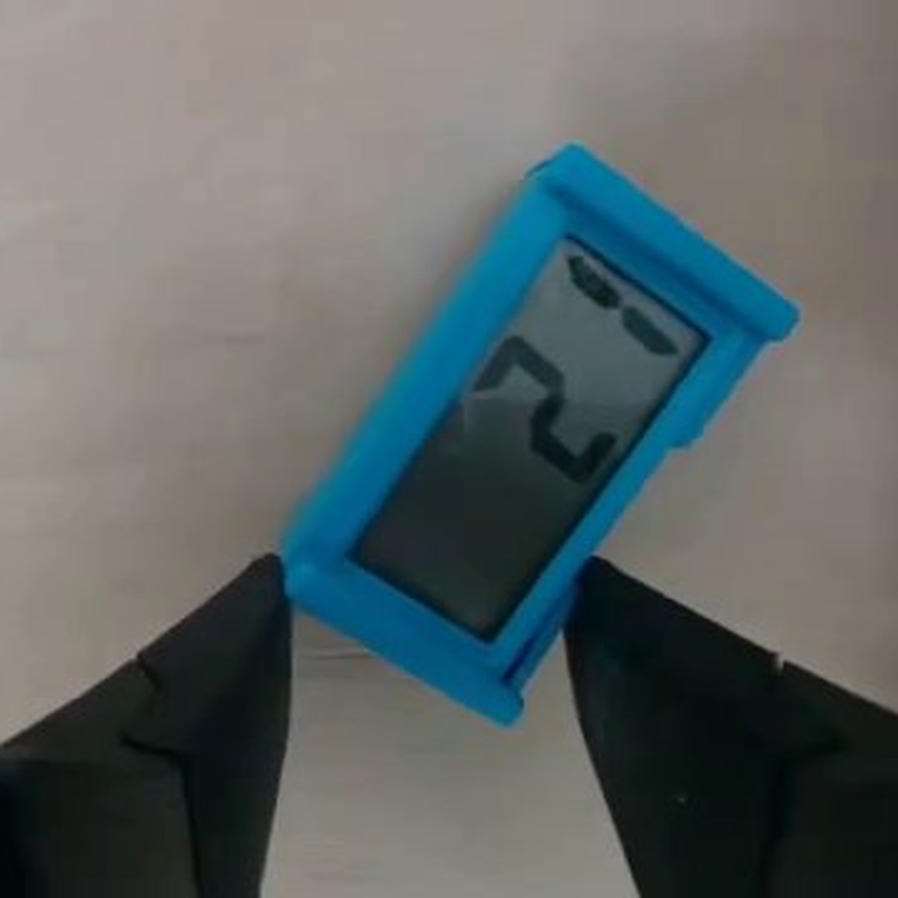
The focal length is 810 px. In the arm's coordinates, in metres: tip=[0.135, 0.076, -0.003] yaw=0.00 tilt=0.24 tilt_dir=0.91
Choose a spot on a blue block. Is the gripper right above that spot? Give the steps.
Blue block: at (537, 432)
Going straight down, the gripper lands at: (429, 591)
Gap right in the image ~ 0.011 m
Gap up in the image ~ 0.022 m
Image right, in the arm's axes = (cos(yaw), sin(yaw)) = (cos(0.00), sin(0.00)) = (1.000, 0.000)
Image up, in the arm's axes = (-sin(yaw), cos(yaw)) = (0.000, 1.000)
Move = gap right * image right + gap up * image up = 0.011 * (1.000, 0.000) + 0.022 * (0.000, 1.000) = (0.011, 0.022) m
Target = tip + move = (0.135, 0.076) + (0.011, 0.022) = (0.146, 0.098) m
Length of the move = sqrt(0.011**2 + 0.022**2) = 0.025 m
Lined up (within 0.02 m)? 0.025 >= 0.02, so no
